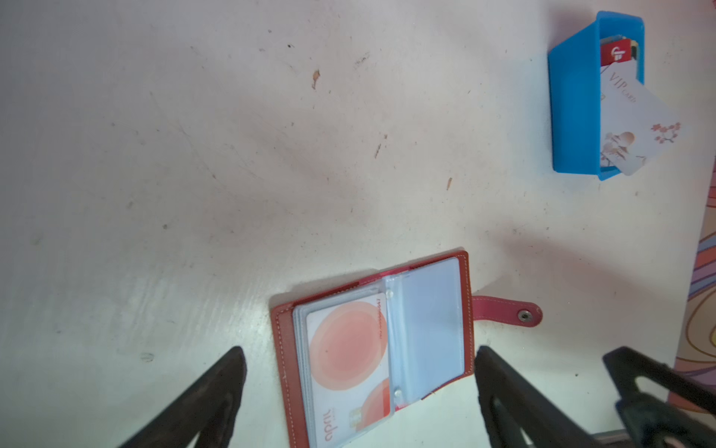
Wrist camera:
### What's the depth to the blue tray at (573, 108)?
0.231 m

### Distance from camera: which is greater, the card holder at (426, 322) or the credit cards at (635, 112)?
The credit cards

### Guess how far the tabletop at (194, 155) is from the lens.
0.126 m

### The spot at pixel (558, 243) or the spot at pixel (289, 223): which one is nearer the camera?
The spot at pixel (289, 223)

